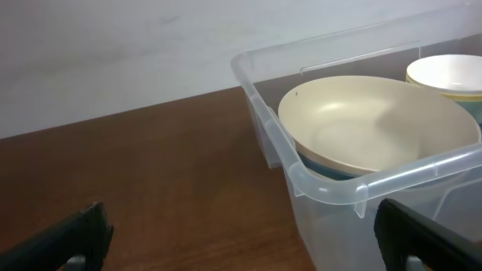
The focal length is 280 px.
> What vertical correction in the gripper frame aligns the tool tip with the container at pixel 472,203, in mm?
down by 71 mm
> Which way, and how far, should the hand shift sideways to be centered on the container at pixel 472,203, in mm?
right by 164 mm
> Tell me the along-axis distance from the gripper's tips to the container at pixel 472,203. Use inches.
about 3.2 in
